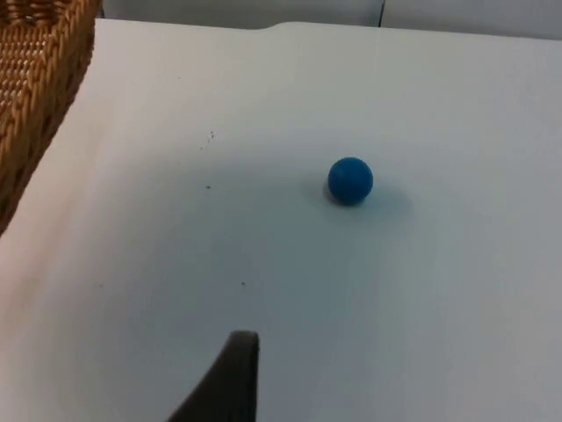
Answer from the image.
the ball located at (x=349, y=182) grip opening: 4 centimetres.
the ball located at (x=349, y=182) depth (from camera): 49 centimetres.
